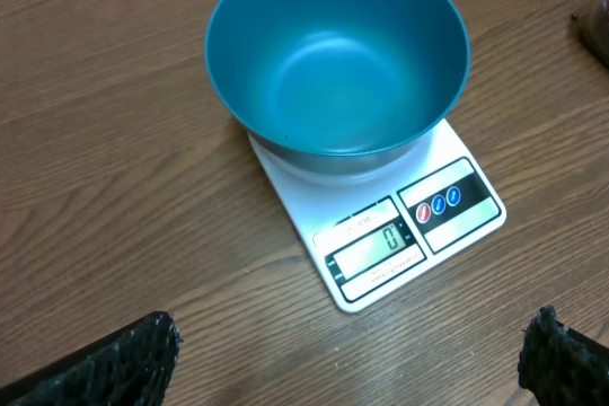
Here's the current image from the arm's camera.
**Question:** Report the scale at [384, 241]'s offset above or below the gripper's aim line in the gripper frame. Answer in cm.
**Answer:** Down 7.2 centimeters

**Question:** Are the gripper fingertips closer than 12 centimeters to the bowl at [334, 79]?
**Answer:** No

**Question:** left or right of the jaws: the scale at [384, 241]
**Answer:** Right

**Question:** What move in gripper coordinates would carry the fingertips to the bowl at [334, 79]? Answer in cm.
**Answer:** Left 1.8 centimeters; up 3.3 centimeters; forward 23.6 centimeters

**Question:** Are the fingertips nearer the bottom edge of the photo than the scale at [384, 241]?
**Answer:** Yes

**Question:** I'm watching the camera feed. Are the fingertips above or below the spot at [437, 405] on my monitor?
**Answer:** Above

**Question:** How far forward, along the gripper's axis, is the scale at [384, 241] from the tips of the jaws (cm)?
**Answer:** 16.0 centimeters

